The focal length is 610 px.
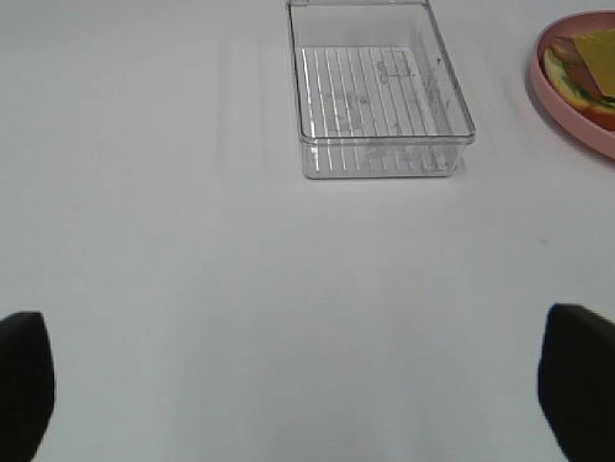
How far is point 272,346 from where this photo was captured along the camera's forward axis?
38.8 centimetres

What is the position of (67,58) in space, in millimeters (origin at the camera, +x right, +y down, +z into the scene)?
(-221, -158, 549)

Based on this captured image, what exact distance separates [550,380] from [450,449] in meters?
0.257

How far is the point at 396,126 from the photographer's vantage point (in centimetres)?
52.3

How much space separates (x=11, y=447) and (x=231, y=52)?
510mm

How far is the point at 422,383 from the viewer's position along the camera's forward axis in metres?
0.380

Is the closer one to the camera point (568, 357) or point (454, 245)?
point (568, 357)

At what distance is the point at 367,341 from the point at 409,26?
32.8cm

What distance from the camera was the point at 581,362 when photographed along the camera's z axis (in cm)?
10.9

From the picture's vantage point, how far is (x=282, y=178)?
1.566ft

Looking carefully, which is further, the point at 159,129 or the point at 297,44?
the point at 297,44

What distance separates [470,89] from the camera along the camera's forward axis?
0.560 m

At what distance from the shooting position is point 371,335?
0.398 meters

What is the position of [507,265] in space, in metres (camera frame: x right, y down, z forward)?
(0.142, 0.024, 0.440)

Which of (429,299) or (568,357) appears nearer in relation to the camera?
(568,357)

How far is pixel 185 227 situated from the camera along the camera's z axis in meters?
0.441

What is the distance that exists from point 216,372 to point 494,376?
171 millimetres

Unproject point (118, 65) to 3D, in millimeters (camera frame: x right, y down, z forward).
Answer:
(-173, -151, 547)

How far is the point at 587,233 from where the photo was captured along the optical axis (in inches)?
18.22

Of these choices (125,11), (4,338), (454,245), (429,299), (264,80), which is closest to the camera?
(4,338)

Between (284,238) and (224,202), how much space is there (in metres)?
0.055

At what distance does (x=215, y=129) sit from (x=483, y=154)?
0.740ft

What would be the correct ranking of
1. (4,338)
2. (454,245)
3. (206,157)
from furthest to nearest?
(206,157)
(454,245)
(4,338)
